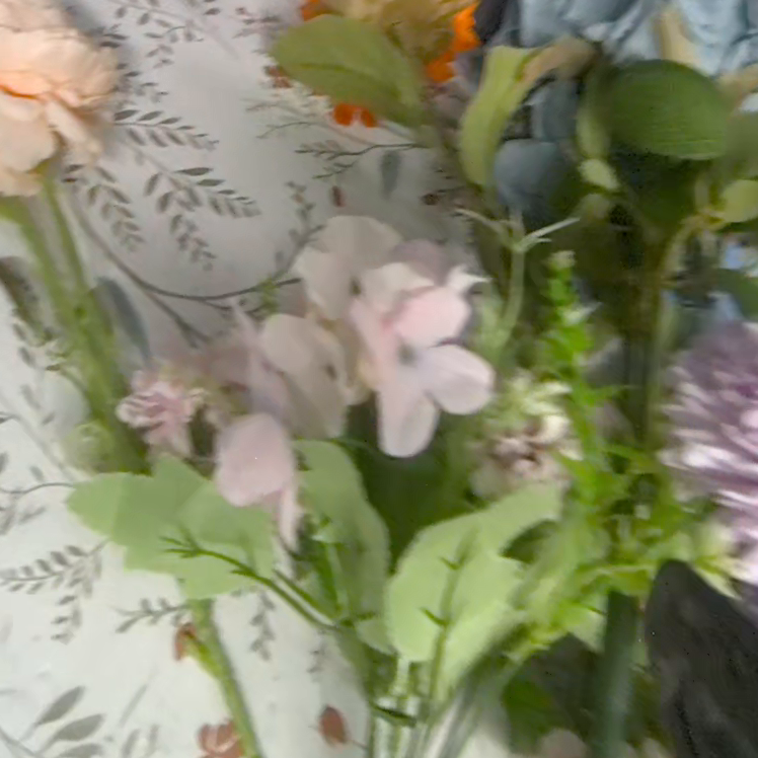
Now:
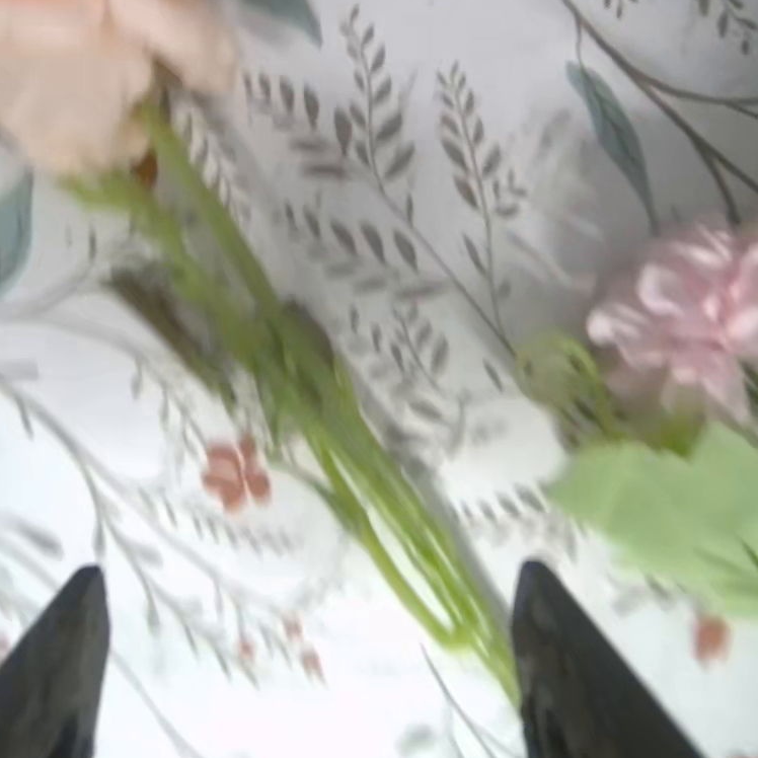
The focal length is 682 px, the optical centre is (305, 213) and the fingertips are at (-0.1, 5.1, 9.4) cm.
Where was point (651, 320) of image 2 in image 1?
[146, 403]
